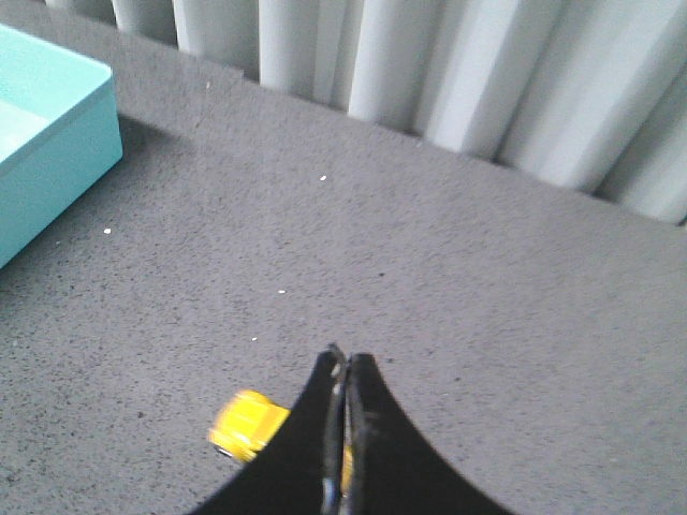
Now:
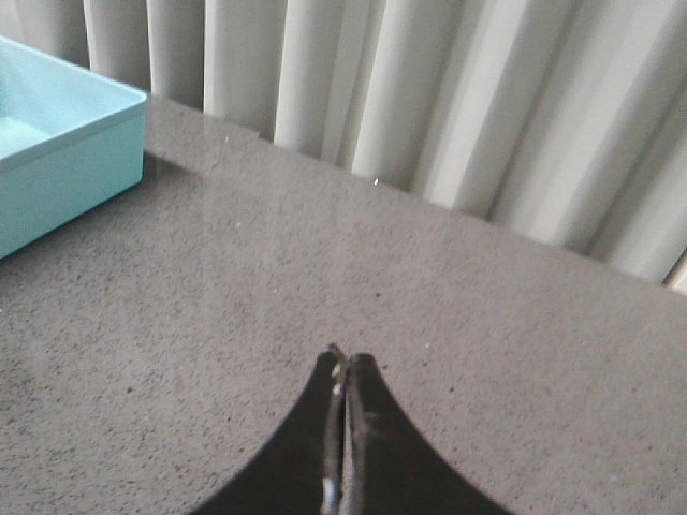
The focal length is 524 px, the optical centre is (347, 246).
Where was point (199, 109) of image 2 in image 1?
[173, 46]
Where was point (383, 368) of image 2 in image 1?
[388, 362]
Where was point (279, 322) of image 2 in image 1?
[281, 319]
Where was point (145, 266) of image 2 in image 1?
[139, 266]
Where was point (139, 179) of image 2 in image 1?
[119, 157]
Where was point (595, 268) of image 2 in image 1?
[610, 213]
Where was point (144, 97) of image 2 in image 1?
[109, 69]
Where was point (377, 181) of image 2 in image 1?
[377, 125]
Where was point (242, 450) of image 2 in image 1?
hidden
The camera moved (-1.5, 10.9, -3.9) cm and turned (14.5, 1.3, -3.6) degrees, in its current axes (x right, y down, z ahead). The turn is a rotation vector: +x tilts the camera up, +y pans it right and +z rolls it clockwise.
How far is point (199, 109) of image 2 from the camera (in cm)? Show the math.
In image 1: (173, 46)
Lens distortion: small
With the camera's turn undone = (173, 46) rotated by (-14.5, -1.3, 3.6) degrees = (179, 176)
Parallax in y = 176 − 109 = 67 px
Pixels from centre = 176 − 246 = -70 px
Depth = (focal length × move down − pixels from centre × move ahead) / parallax = (524 × 10.9 − (-70) × (-3.9)) / 67 = (5711.6 − 273) / 67 = 5438.6 / 67 = 81.2 cm
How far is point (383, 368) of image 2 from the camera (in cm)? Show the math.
In image 1: (388, 362)
Lens distortion: small
With the camera's turn undone = (388, 362) rotated by (-14.5, -1.3, 3.6) degrees = (367, 515)
Parallax in y = 515 − 368 = 147 px
Pixels from centre = 515 − 246 = 269 px
Depth = (focal length × move down − pixels from centre × move ahead) / parallax = (524 × 10.9 − 269 × (-3.9)) / 147 = (5711.6 − (-1049.1)) / 147 = 6760.7 / 147 = 46.0 cm
